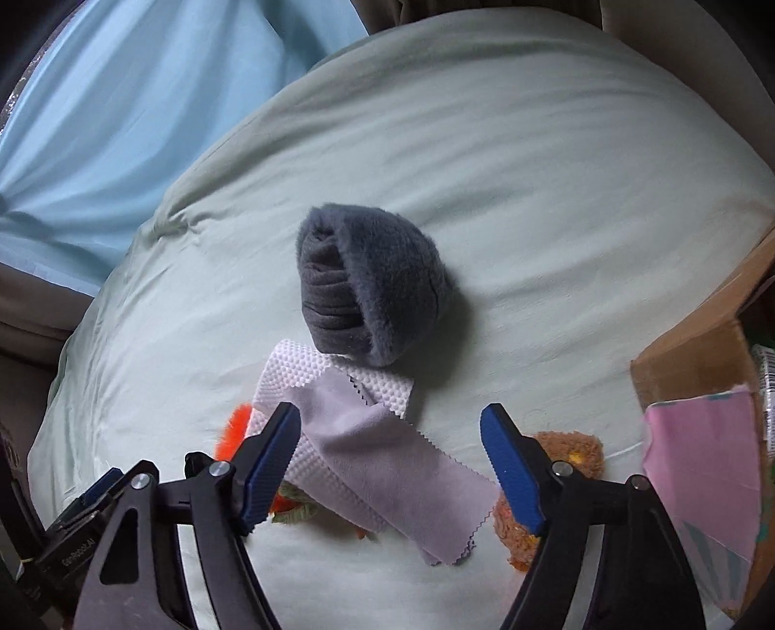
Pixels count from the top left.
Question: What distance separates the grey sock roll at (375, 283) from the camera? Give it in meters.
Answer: 0.144 m.

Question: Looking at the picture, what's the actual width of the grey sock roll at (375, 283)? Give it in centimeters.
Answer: 8.9 cm.

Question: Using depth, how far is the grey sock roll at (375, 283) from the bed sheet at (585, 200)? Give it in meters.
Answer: 0.168 m.

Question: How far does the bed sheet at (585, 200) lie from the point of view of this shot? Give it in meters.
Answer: 0.165 m.

